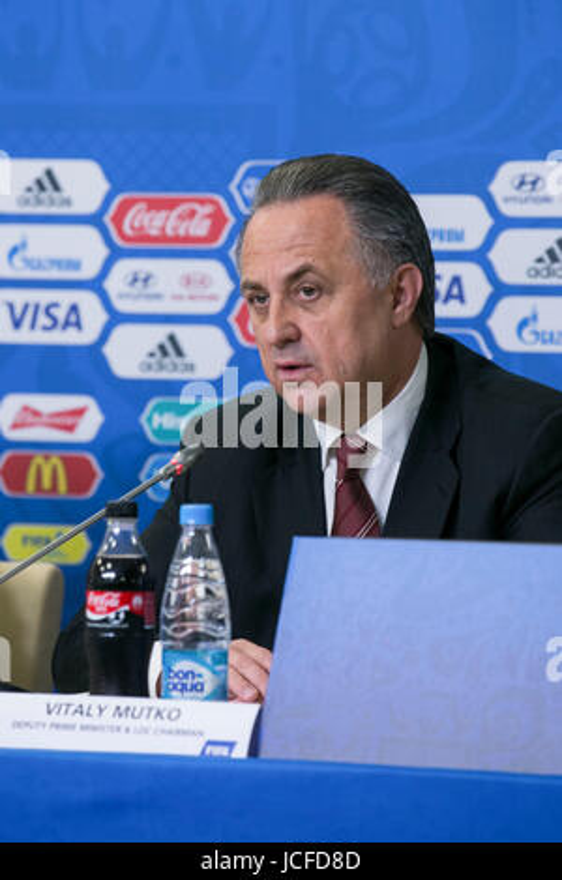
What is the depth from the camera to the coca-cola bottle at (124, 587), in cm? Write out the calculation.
Edges: (120, 502), (119, 696)
Physical span across the view ≈ 21.1 cm
Apparent span = sqrt((120 - 119)^2 + (696 - 502)^2) = 194 px
Focal length ≈ 3300 px
Depth = focal length * physical span / apparent span = 3300 * 21.1 / 194 = 358.9 cm
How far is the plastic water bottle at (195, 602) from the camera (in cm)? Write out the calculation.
Edges: (195, 504), (195, 700)
Physical span across the view ≈ 21.7 cm
Apparent span = 700 - 504 = 196 px
Depth = focal length * physical span / apparent span = 3300 * 21.7 / 196 = 365.4 cm
